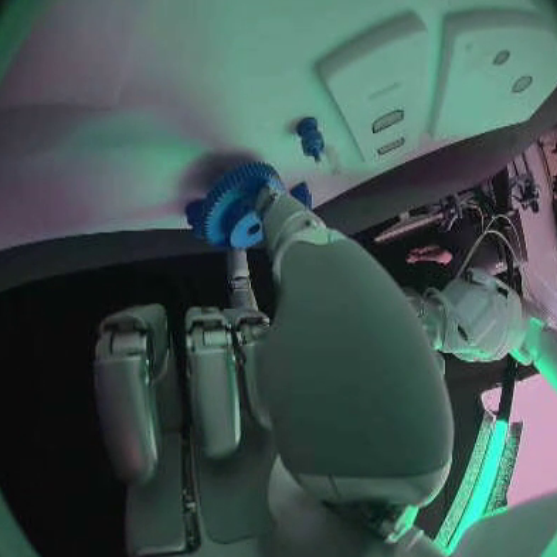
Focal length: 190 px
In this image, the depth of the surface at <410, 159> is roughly seventeen centimetres.
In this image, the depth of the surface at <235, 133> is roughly ten centimetres.
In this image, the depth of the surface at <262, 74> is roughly seven centimetres.
